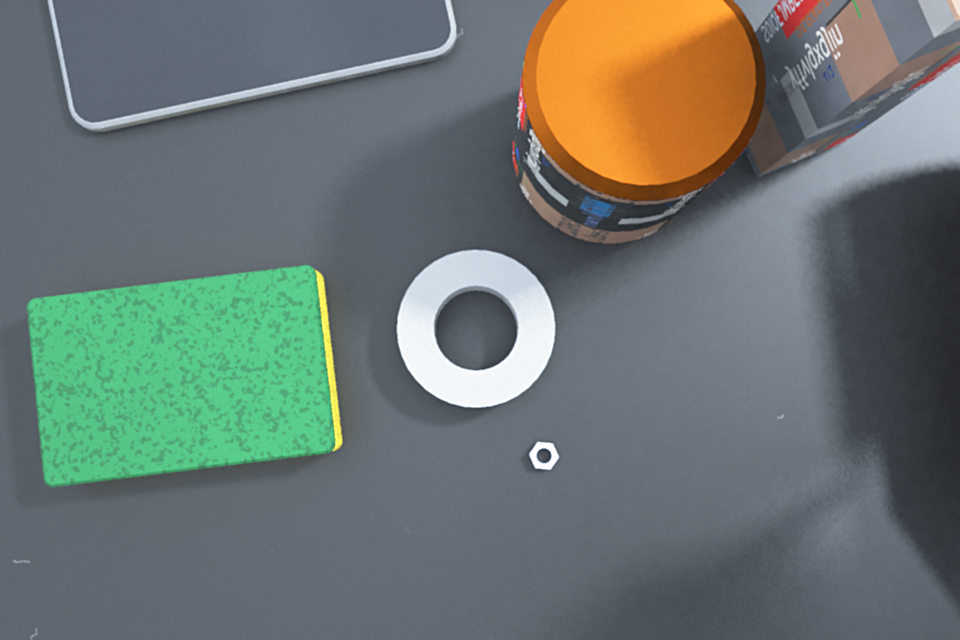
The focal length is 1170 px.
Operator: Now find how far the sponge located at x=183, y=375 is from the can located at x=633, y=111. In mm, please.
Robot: about 193 millimetres
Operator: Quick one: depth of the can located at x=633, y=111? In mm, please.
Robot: about 350 millimetres
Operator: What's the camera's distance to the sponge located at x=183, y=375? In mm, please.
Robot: about 430 millimetres
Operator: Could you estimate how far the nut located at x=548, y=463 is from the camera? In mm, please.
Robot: about 448 millimetres
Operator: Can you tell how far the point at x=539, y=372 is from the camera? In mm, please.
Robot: about 436 millimetres
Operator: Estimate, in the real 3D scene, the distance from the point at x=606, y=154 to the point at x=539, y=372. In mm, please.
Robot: about 112 millimetres
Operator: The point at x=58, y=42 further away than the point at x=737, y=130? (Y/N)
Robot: Y
